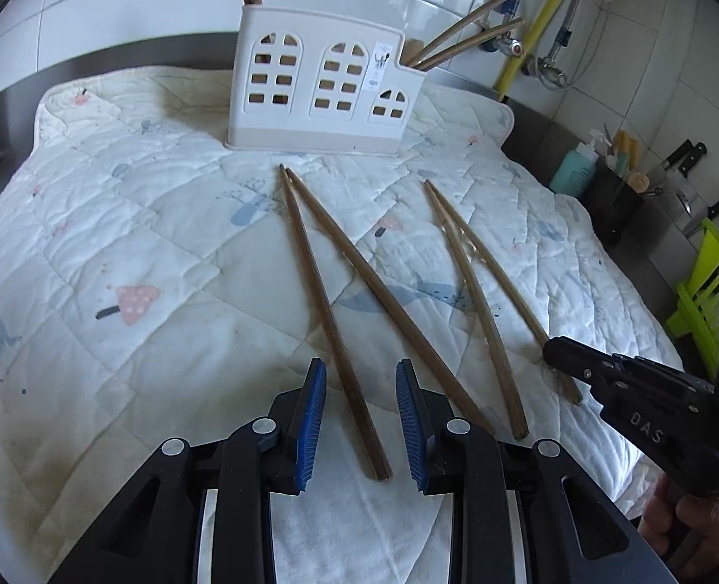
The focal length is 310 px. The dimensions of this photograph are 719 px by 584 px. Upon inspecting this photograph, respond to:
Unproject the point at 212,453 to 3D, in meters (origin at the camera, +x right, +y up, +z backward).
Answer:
(-0.042, -0.046, -0.071)

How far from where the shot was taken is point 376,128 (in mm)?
287

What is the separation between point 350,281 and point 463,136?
43.0cm

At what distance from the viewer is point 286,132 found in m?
0.257

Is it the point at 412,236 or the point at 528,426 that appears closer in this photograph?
the point at 528,426

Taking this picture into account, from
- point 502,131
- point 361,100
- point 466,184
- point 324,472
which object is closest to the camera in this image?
point 324,472

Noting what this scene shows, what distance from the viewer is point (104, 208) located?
15.9cm

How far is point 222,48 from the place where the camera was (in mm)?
263

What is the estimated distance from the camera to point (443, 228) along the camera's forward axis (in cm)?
23.9

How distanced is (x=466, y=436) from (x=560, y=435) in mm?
115

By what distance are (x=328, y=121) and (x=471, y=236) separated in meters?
0.172

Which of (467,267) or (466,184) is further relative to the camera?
(466,184)

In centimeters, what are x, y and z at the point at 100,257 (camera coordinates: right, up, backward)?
(-15.5, 2.1, -13.3)

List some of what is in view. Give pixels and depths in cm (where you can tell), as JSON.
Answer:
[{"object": "white house-shaped utensil holder", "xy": [319, 84], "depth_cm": 22.9}, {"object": "quilted white mat", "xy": [110, 228], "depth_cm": 14.9}, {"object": "teal bottle", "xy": [574, 166], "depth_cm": 42.6}, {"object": "green rack", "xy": [701, 288]}]

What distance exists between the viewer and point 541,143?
1.777 ft

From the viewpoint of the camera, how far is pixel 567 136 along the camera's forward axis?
0.490 metres

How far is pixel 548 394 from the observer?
0.501ft

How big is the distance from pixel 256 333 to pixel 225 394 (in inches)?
1.32
